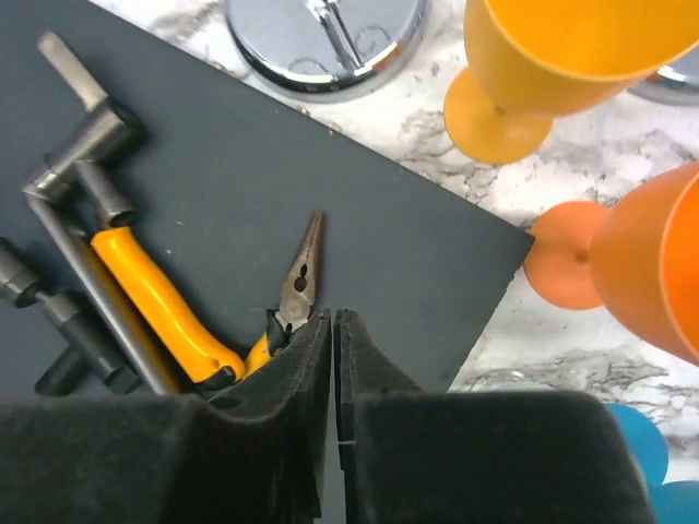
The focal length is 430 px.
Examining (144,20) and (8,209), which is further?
(144,20)

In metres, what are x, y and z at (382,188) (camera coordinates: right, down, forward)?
(0.018, -0.047, 0.263)

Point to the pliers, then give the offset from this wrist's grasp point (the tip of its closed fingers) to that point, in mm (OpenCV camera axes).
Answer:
[295,289], offset (-29, -5, 111)

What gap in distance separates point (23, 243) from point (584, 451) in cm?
35.3

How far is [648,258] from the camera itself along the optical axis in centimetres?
14.6

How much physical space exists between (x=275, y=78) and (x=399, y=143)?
98mm

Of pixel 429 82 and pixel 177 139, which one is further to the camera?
pixel 429 82

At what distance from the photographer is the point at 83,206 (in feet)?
0.90

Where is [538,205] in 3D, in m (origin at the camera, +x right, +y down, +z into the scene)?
(0.129, -0.041, 0.297)

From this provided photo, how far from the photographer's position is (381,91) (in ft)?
1.00

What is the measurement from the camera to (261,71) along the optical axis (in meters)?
0.30

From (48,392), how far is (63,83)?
0.20 m

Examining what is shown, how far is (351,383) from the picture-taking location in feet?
0.28

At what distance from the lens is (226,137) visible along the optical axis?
271 mm

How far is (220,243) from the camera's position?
0.900ft

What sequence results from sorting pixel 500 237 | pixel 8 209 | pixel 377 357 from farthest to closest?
pixel 8 209 > pixel 500 237 > pixel 377 357

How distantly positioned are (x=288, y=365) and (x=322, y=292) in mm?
173

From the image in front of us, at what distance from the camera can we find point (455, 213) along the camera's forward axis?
0.851 feet
